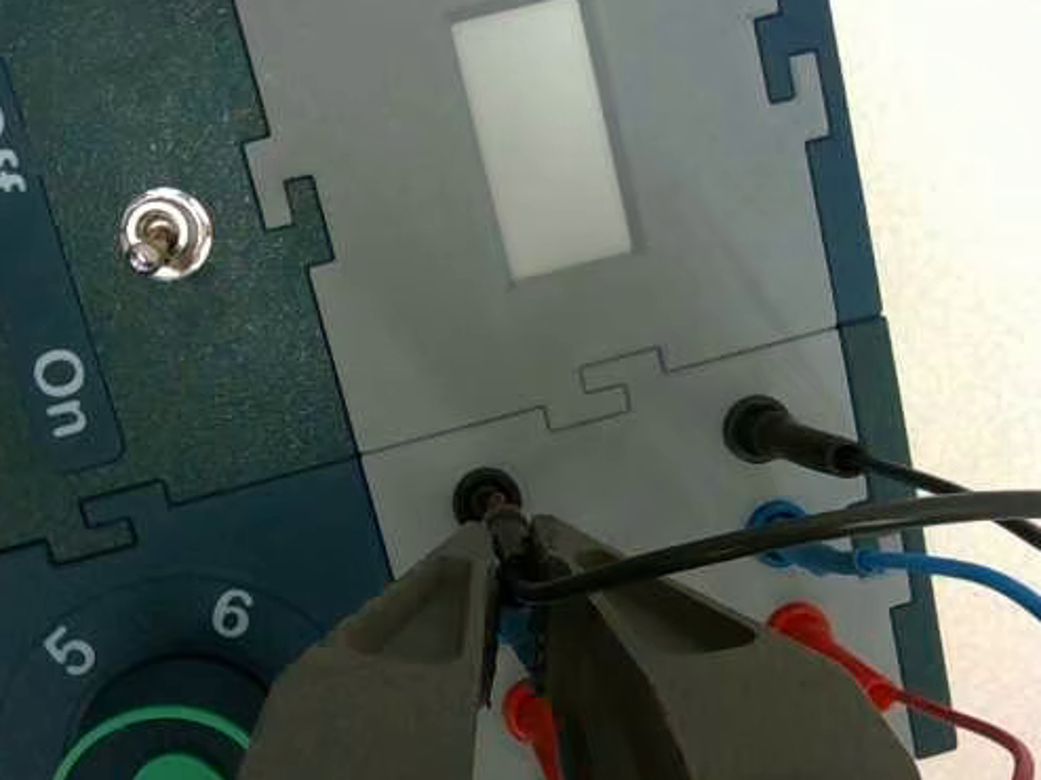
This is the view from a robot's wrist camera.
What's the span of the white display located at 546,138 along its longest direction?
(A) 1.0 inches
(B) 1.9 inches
B
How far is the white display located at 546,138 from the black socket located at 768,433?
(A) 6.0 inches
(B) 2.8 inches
B
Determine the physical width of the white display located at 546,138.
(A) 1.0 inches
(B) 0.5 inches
A
